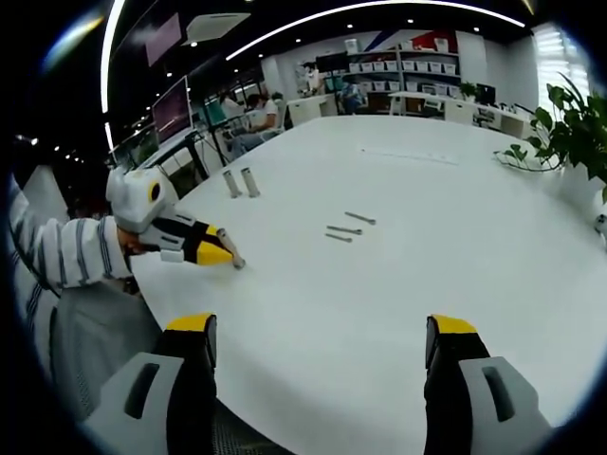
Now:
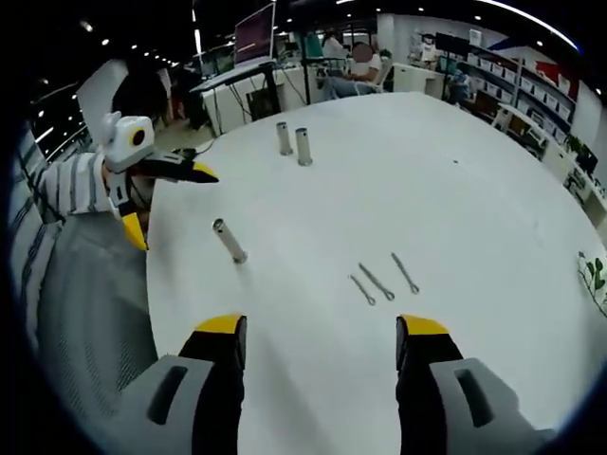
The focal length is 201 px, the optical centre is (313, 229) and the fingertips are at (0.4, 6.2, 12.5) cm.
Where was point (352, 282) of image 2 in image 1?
[327, 237]
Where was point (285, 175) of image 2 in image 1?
[244, 208]
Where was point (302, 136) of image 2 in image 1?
[247, 173]
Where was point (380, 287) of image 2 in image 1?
[349, 231]
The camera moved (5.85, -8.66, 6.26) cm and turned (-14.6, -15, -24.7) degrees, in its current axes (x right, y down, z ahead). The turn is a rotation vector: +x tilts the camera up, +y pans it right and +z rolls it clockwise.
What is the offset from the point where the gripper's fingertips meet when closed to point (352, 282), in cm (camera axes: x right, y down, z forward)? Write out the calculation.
In image 1: (327, 237)
Lens distortion: small
With the camera's turn undone = (327, 237) rotated by (14.6, 15, 24.7) degrees = (388, 203)
Shift in y = 203 − 282 = -79 px
Pixels from centre = 203 − 229 = -26 px
Depth = (focal length × move down − pixels from centre × move ahead) ÷ shift = (201 × (-8.66) − (-26) × 6.26) ÷ (-79) = (-1740.66 − (-162.76)) ÷ (-79) = -1577.9 ÷ (-79) = 20.0 cm
Right of the camera ≈ 4.0 cm
Down from the camera ≈ 5.4 cm
From the fingertips = (right, down, depth) − fingertips = (4.0, 5.4, 20.0) − (0.4, 6.2, 12.5) = (3.6, -0.8, 7.5) cm
Between the fingers? no
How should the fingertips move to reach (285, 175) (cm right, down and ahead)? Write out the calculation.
In image 1: (244, 208)
Lens distortion: too large to triangulate
Depth ≈ 32.1 cm
Right of the camera ≈ -4.6 cm
Down from the camera ≈ -8.9 cm
From the fingertips = (right, down, depth) − fingertips = (-4.6, -8.9, 32.1) − (0.4, 6.2, 12.5) = (-5.0, -15.1, 19.6) cm
Between the fingers? no
